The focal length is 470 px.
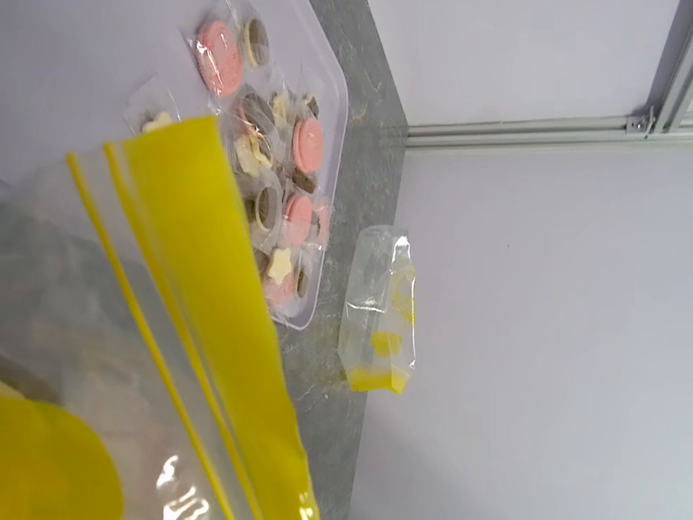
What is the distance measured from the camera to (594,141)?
33.47 inches

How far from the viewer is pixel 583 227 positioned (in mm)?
818

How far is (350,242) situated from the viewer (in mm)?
651

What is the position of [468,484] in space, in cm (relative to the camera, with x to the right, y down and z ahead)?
(18.9, 33.0, 73.1)

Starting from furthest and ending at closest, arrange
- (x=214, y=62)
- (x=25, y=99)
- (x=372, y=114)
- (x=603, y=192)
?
(x=603, y=192) → (x=372, y=114) → (x=214, y=62) → (x=25, y=99)

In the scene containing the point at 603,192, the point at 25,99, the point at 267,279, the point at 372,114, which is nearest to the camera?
the point at 25,99

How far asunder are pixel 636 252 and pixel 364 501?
56.5 cm

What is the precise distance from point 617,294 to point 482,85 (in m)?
0.369

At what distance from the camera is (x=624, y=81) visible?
0.755 metres

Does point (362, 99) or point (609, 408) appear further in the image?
point (609, 408)

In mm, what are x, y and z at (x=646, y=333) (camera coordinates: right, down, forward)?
(445, 107, 741)

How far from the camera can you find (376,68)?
70.5 centimetres

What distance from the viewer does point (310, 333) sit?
0.539 m

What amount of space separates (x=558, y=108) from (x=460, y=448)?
21.13 inches

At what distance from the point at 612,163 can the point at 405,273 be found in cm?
47.2

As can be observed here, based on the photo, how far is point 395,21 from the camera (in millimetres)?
697

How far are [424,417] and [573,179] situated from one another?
45.0 cm

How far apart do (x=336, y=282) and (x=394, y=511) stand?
0.386 metres

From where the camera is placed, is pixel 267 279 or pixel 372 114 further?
pixel 372 114

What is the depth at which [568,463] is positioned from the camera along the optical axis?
0.711m

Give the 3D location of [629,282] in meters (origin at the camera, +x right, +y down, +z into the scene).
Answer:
(0.434, 0.038, 0.772)

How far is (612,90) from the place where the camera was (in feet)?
2.541

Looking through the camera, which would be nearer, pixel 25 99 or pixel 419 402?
pixel 25 99
